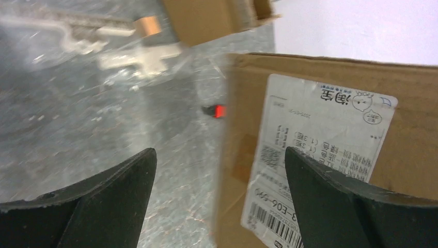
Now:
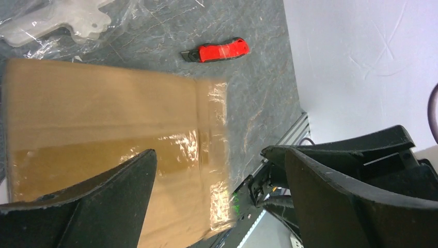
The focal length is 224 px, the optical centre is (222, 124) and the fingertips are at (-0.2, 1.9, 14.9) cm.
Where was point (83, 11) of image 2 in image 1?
[151, 58]
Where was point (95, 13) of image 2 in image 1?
[157, 62]
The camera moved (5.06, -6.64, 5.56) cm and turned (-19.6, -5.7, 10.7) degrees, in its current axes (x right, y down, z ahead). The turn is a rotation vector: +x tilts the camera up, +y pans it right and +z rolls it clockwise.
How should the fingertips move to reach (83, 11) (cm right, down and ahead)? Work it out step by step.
Same point in image 1: (151, 58)
Lens distortion: small
Corrected for the turn = (151, 58) rotated by (19.6, 5.7, -10.7) degrees = (145, -19)
Parallax in x = 145 − 83 = 62 px
Pixels from centre = 145 − 222 = -77 px
Depth = (focal length × move right − pixels from centre × move ahead) ÷ parallax = (224 × 5.06 − (-77) × 5.56) ÷ 62 = (1133.44 − (-428.12)) ÷ 62 = 1561.56 ÷ 62 = 25.2 cm
Right of the camera ≈ -15.9 cm
Down from the camera ≈ -12.9 cm
From the fingertips = (right, down, depth) − fingertips = (-15.9, -12.9, 25.2) − (-0.2, 1.9, 14.9) = (-15.7, -14.8, 10.3) cm
If I closed now, would that point be between the fingertips? no
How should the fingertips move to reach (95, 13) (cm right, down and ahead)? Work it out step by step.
Same point in image 1: (157, 62)
Lens distortion: small
Corrected for the turn = (157, 62) rotated by (19.6, 5.7, -10.7) degrees = (153, -15)
Parallax in x = 153 − 95 = 58 px
Pixels from centre = 153 − 222 = -69 px
Depth = (focal length × move right − pixels from centre × move ahead) ÷ parallax = (224 × 5.06 − (-69) × 5.56) ÷ 58 = (1133.44 − (-383.64)) ÷ 58 = 1517.08 ÷ 58 = 26.2 cm
Right of the camera ≈ -15.1 cm
Down from the camera ≈ -13.1 cm
From the fingertips = (right, down, depth) − fingertips = (-15.1, -13.1, 26.2) − (-0.2, 1.9, 14.9) = (-14.9, -15.0, 11.3) cm
If I closed now, would that point be between the fingertips? no
